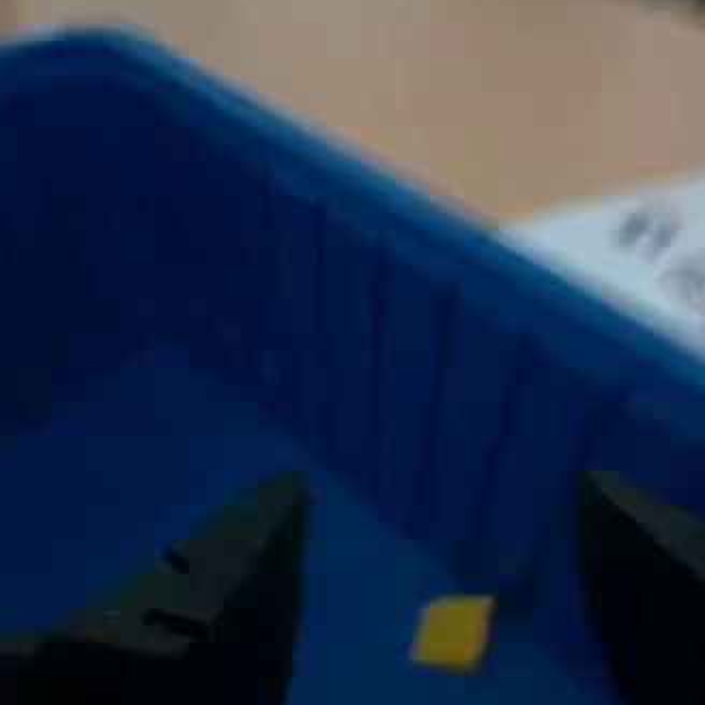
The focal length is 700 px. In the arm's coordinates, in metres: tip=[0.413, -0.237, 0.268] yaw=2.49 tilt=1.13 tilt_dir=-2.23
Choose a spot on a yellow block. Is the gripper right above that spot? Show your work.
Yellow block: pixel (454, 622)
Spot straight below the gripper: below the image
Offset right in the image ≈ 0.039 m
Offset up in the image ≈ 0.094 m
Image right, in the arm's axes = (cos(yaw), sin(yaw)) = (cos(2.49), sin(2.49)) = (-0.795, 0.606)
Image up, in the arm's axes = (-sin(yaw), cos(yaw)) = (-0.606, -0.795)
Move = offset right × image right + offset up × image up = 0.039 × (-0.795, 0.606) + 0.094 × (-0.606, -0.795) = (-0.088, -0.051) m
New position = tip + move = (0.413, -0.237) + (-0.088, -0.051) = (0.325, -0.288) m
Length of the move = √((-0.088)² + (-0.051)²) = 0.102 m
Lined up (within 0.02 m)? 0.102 ≥ 0.02, so no
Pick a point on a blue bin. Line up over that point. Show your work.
Blue bin: pixel (63, 301)
Spot straight below the gripper: below the image
Offset right in the image ≈ -0.181 m
Offset up in the image ≈ 0.249 m
Image right, in the arm's axes = (cos(yaw), sin(yaw)) = (cos(2.49), sin(2.49)) = (-0.795, 0.606)
Image up, in the arm's axes = (-sin(yaw), cos(yaw)) = (-0.606, -0.795)
Move = offset right × image right + offset up × image up = -0.181 × (-0.795, 0.606) + 0.249 × (-0.606, -0.795) = (-0.007, -0.308) m
New position = tip + move = (0.413, -0.237) + (-0.007, -0.308) = (0.406, -0.545) m
Length of the move = √((-0.007)² + (-0.308)²) = 0.308 m
Lined up before the move (within 0.02 m)? 0.308 ≥ 0.02, so no
